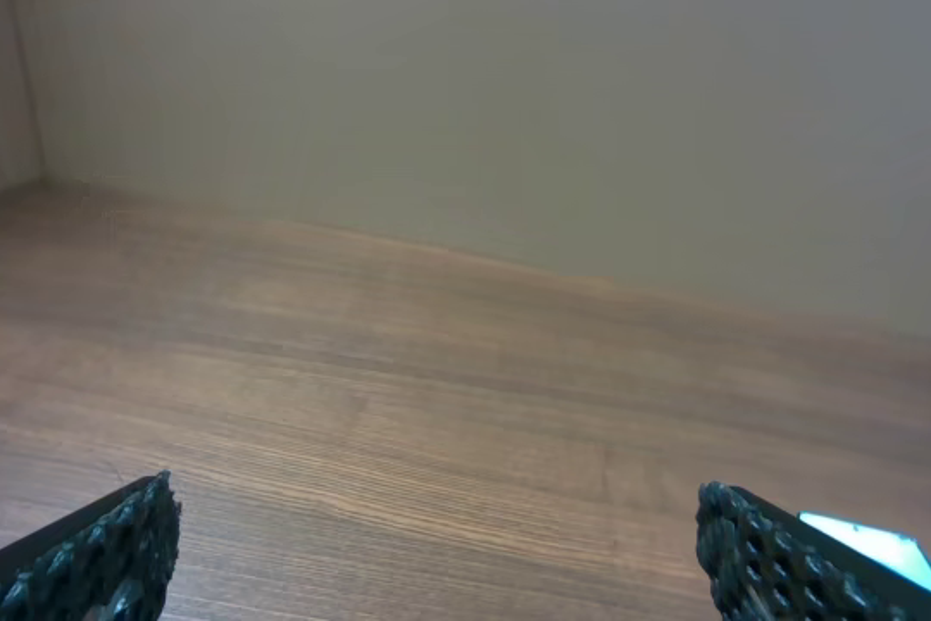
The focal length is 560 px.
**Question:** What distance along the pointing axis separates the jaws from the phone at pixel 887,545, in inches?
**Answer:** Approx. 6.3 inches

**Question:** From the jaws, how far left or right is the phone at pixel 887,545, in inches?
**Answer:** 10.1 inches to the right

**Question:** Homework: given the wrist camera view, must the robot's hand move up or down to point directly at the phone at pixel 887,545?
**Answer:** Down

